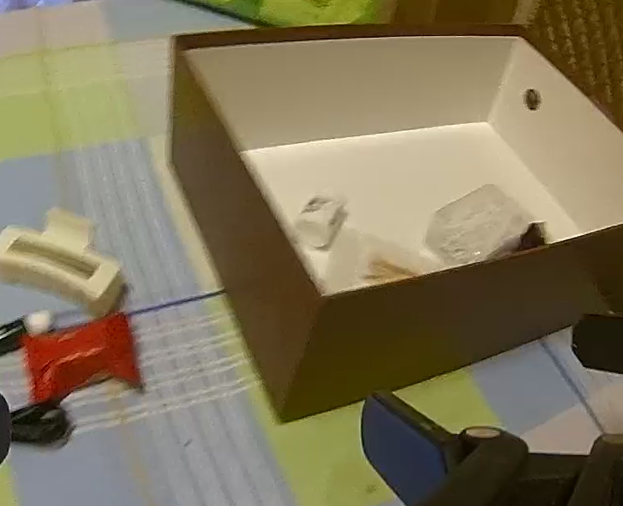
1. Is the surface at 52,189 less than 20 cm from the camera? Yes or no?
no
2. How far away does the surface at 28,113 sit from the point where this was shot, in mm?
Looks like 507 mm.
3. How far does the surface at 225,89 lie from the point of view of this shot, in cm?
Around 46.3 cm.
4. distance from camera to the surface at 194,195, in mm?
Around 440 mm.
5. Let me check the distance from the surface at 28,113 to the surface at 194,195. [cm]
Estimated: 19.8 cm.
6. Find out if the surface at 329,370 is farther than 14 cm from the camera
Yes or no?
yes
